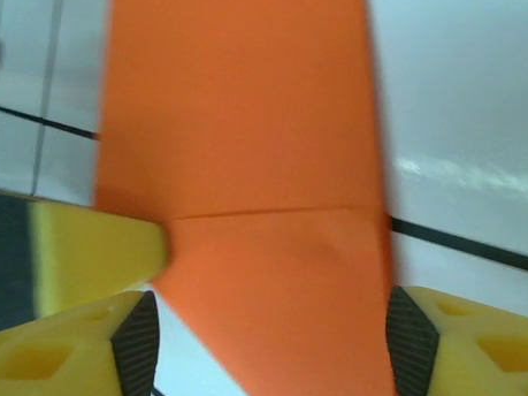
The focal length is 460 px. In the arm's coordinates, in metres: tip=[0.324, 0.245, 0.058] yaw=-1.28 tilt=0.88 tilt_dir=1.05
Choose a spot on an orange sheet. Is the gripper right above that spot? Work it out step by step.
Orange sheet: at (238, 135)
Spot straight below the gripper: (382, 280)
Error right in the image ≈ -0.053 m
Error up in the image ≈ 0.047 m
Image right, in the arm's axes = (cos(yaw), sin(yaw)) = (cos(-1.28), sin(-1.28)) = (0.287, -0.958)
Image up, in the arm's axes = (-sin(yaw), cos(yaw)) = (0.958, 0.287)
Move = error right × image right + error up × image up = -0.053 × (0.287, -0.958) + 0.047 × (0.958, 0.287) = (0.030, 0.064) m
Goal = tip + move = (0.324, 0.245) + (0.030, 0.064) = (0.354, 0.309) m
Distance to move = √(0.030² + 0.064²) = 0.071 m
Lined up (within 0.02 m)? 0.071 ≥ 0.02, so no
